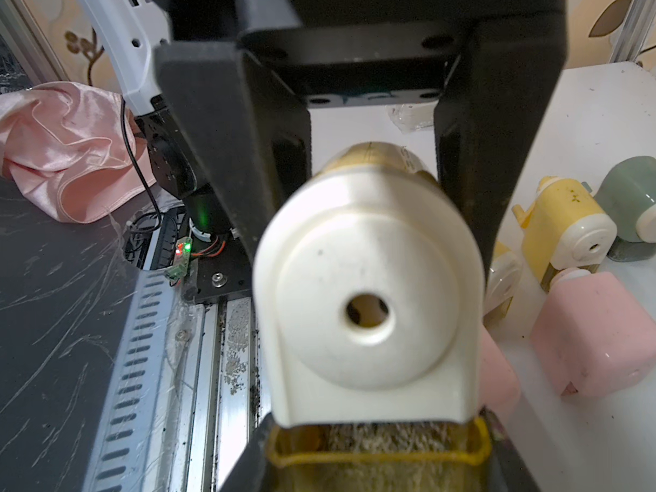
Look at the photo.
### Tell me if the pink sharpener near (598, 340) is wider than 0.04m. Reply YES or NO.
YES

